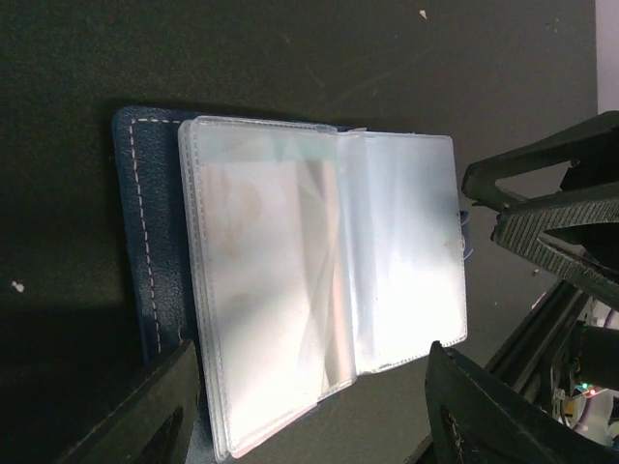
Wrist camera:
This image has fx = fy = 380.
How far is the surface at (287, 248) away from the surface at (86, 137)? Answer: 6.1 cm
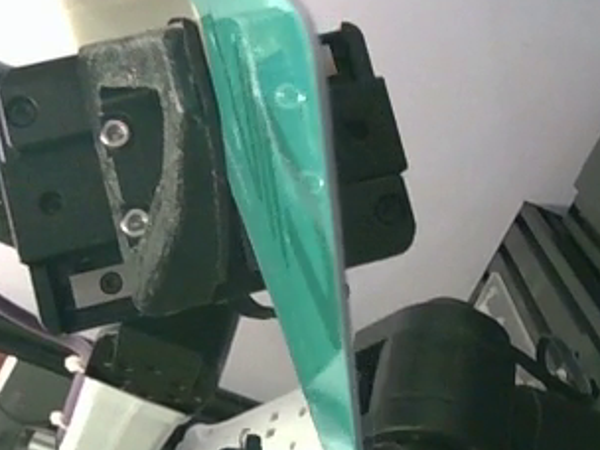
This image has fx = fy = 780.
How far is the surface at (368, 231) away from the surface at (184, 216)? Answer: 6.3 cm
